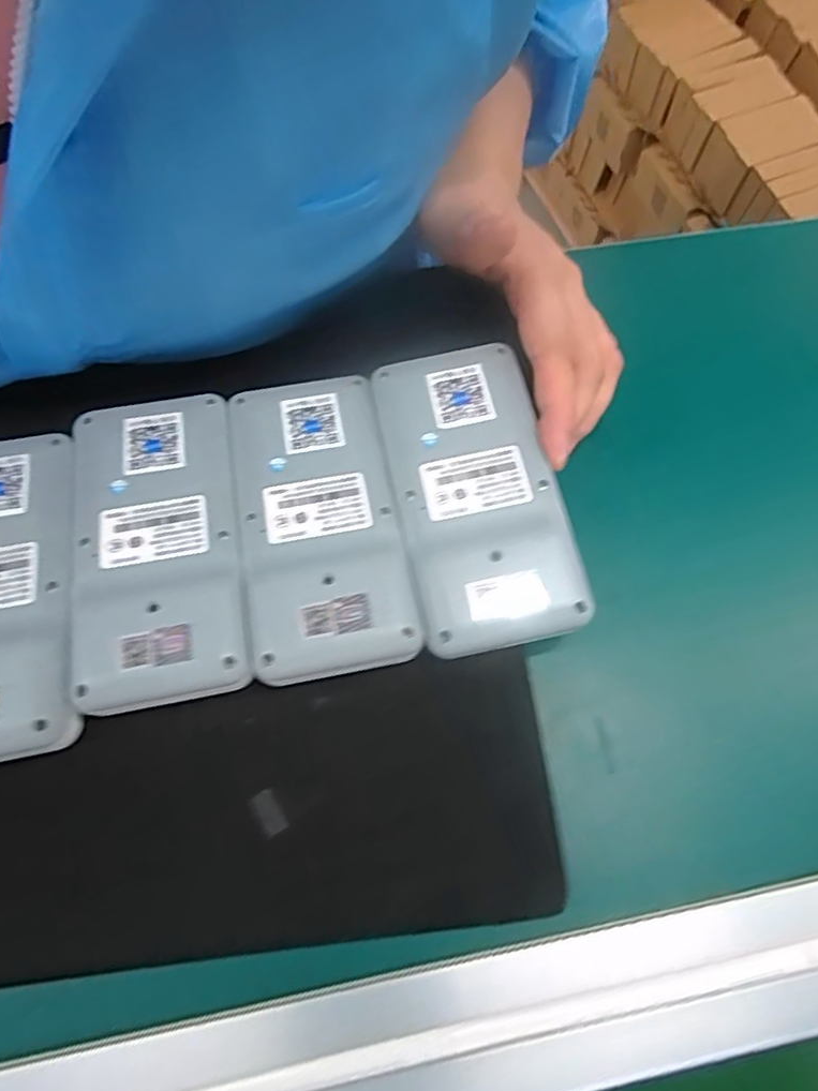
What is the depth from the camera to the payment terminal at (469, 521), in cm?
25.8
